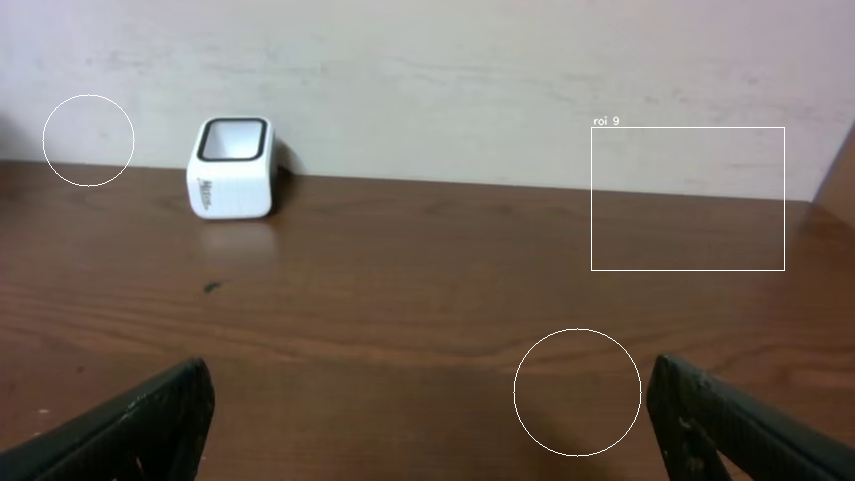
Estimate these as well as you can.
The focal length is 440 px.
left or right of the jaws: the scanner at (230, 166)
Left.
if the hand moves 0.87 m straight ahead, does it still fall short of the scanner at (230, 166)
No.
